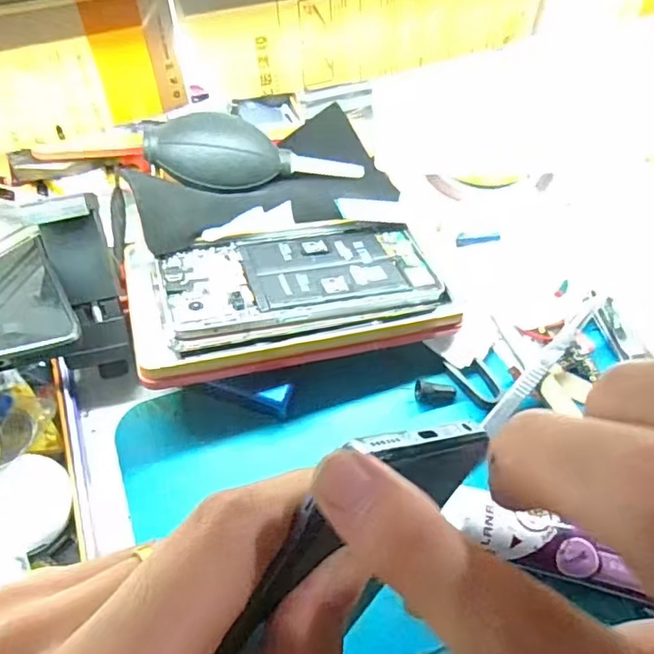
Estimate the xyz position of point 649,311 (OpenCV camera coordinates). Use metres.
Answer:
(0.186, -0.009, 0.338)

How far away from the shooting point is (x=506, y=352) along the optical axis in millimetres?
336

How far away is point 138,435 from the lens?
30.2 cm

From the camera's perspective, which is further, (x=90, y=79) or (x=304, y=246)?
(x=304, y=246)

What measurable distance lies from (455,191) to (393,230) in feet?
0.165

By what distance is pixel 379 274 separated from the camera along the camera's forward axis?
33.8cm

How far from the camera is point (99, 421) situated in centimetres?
30.9

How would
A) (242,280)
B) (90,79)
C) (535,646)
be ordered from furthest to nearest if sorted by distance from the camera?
1. (242,280)
2. (90,79)
3. (535,646)

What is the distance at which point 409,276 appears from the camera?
0.341 meters

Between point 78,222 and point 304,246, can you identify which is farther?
point 304,246

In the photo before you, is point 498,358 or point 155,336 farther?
point 498,358

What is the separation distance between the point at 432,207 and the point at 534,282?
0.266 ft

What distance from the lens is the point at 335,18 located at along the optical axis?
0.745ft

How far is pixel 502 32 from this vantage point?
25.6 cm

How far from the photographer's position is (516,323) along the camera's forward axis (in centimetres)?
34.7

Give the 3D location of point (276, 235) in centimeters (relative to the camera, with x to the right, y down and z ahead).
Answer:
(-3.2, -5.7, 36.0)

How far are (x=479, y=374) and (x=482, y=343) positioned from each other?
2.3 centimetres

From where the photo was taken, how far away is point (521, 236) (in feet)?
1.225

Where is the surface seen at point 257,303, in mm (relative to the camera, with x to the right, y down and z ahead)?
(-38, -13, 312)

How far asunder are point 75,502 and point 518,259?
0.290 metres

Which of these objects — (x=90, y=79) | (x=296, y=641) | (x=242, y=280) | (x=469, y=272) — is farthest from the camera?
(x=469, y=272)

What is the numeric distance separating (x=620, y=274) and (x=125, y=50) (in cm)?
29.2

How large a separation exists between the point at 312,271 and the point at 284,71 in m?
0.123
